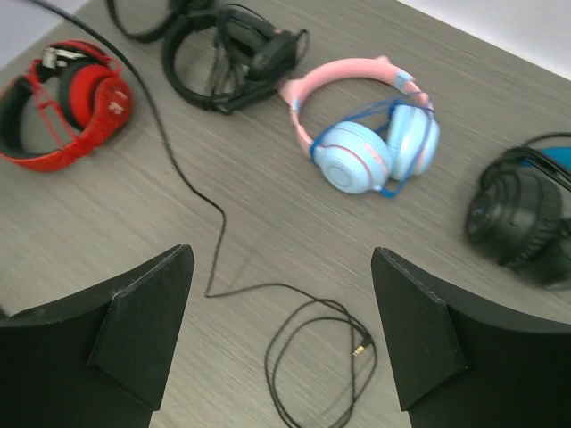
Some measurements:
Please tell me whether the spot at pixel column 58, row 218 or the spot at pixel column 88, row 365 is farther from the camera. The spot at pixel column 58, row 218
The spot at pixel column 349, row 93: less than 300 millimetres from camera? No
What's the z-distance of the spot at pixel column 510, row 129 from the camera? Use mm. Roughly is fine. 473 millimetres
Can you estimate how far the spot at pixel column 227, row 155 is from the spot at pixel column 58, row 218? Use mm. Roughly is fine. 232 millimetres
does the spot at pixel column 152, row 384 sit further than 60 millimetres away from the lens Yes
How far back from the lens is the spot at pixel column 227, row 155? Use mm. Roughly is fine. 473 millimetres
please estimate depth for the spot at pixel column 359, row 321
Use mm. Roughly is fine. 390 millimetres
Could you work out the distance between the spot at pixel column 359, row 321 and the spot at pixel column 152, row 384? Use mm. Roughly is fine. 316 millimetres
